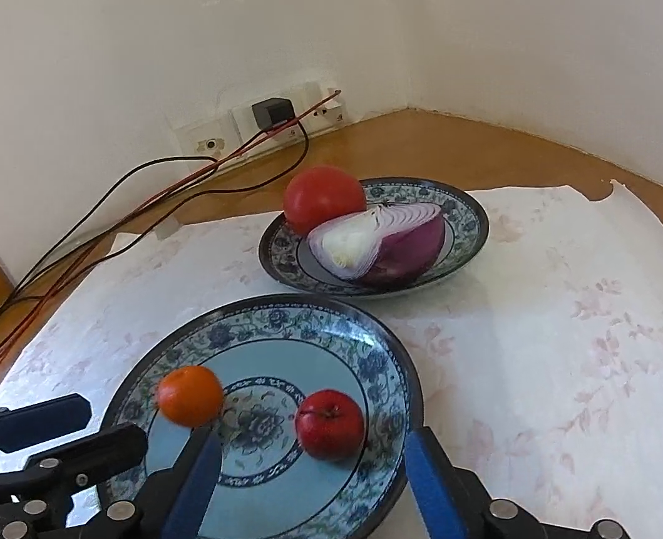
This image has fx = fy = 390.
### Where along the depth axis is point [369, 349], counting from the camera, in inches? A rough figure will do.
8 in

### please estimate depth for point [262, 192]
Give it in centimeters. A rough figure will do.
46 cm

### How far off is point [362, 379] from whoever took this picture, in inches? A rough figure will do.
7 in

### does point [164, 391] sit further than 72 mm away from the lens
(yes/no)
Yes

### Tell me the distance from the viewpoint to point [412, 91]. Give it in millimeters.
663 mm

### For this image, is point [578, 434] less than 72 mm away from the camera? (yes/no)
No

